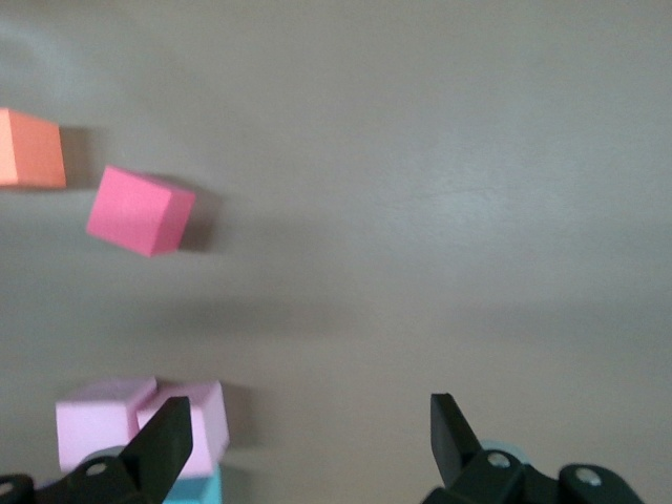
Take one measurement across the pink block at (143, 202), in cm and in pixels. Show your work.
Real span ≈ 6.4 cm
Edges: (127, 248), (152, 178)
Span in the image = sqrt((152 - 127)^2 + (248 - 178)^2) = 74 px
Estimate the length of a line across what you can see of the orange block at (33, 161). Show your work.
Real span ≈ 6.3 cm
Edges: (33, 117), (33, 186)
Span in the image = 186 - 117 = 69 px
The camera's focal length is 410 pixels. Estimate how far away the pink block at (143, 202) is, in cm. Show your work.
Distance = focal length * real span / span in the image = 410 * 6.4 / 74 = 35.5 cm
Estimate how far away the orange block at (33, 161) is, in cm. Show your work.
Distance = focal length * real span / span in the image = 410 * 6.3 / 69 = 37.4 cm
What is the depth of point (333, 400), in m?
0.419
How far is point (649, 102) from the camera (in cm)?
38.9
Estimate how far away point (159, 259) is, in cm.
40.7
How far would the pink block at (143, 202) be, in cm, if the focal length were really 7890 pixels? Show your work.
Distance = focal length * real span / span in the image = 7890 * 6.4 / 74 = 682.4 cm
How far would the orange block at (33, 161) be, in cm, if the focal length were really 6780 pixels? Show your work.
Distance = focal length * real span / span in the image = 6780 * 6.3 / 69 = 619.0 cm
